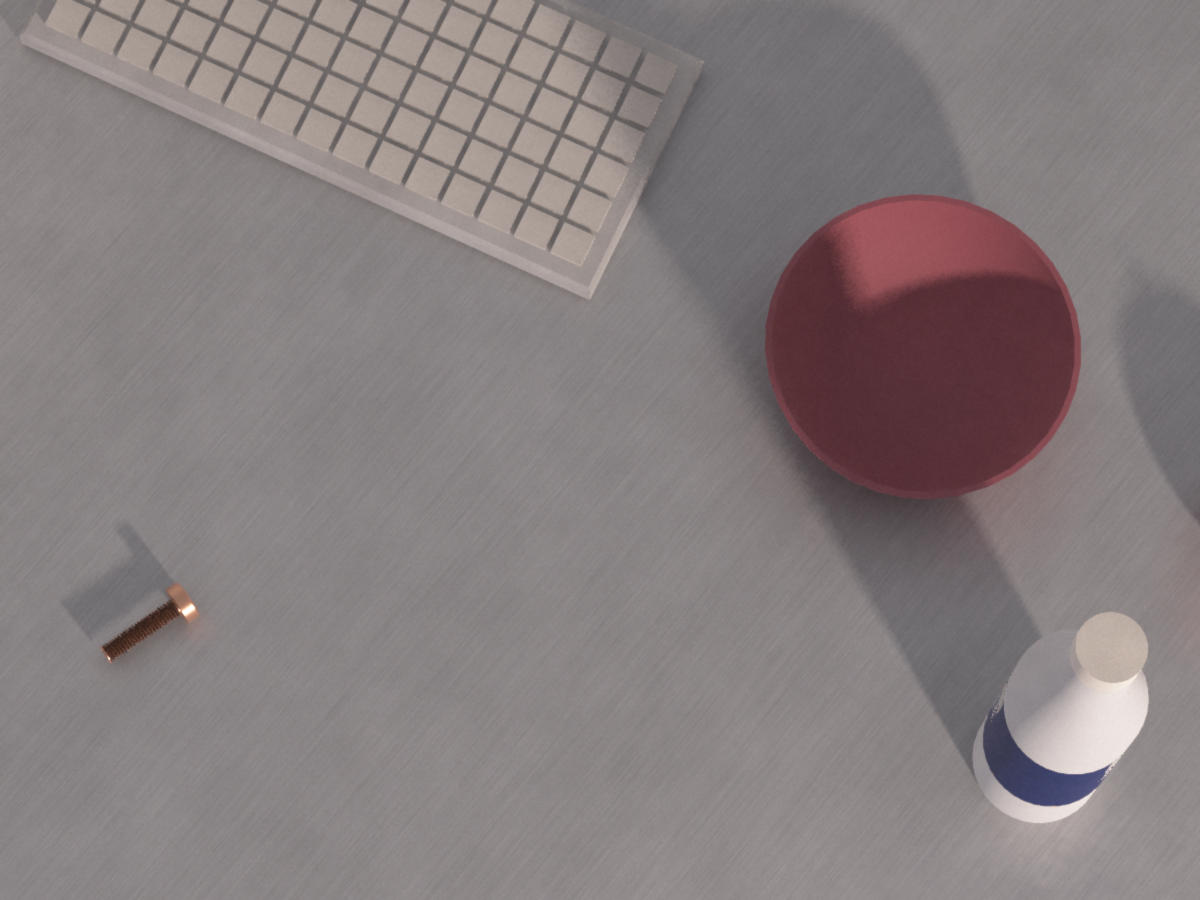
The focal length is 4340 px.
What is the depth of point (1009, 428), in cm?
203.5
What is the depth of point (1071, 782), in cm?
190.9
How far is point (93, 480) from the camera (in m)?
2.029
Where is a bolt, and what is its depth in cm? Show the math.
Location: (152, 622)
Opposite edges: (104, 654), (189, 597)
Apparent size = √((189 − 104)² + (654 − 597)²) = 102 px
Real size ≈ 4.7 cm
Distance from the camera = focal length × real size / apparent size = 4340 × 4.7 / 102 = 200.0 cm
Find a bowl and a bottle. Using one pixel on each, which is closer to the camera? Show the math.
Bowl: pixel (923, 346), depth ≈ 205.7 cm
Bottle: pixel (1063, 719), depth ≈ 184.5 cm
Depths: 184.5 < 205.7
Closer: bottle
